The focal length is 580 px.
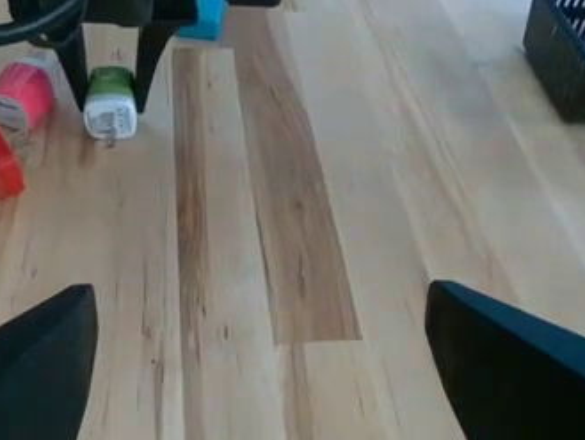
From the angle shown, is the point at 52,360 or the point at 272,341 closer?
the point at 52,360

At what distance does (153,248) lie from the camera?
0.980ft

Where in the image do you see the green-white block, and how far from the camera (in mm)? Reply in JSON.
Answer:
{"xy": [109, 100], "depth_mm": 319}

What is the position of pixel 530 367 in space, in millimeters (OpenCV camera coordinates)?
(32, 20, 82)

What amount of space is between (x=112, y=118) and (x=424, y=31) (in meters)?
0.258

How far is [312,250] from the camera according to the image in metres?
0.314

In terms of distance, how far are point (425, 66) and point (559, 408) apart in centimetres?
38.2

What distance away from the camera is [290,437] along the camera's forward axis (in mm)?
252

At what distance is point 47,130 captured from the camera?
33.6 centimetres

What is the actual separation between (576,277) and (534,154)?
92 mm

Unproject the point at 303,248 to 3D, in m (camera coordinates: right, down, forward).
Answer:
(0.004, 0.015, 0.314)

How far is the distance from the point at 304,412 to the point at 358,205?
0.126 m

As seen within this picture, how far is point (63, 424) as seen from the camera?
0.275ft

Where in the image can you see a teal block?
[208, 13]

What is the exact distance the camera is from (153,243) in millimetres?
301

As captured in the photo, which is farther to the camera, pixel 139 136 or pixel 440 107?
pixel 440 107

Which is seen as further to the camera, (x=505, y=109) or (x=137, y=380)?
(x=505, y=109)

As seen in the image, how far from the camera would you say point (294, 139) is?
364 mm

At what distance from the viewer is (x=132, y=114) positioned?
0.327 metres
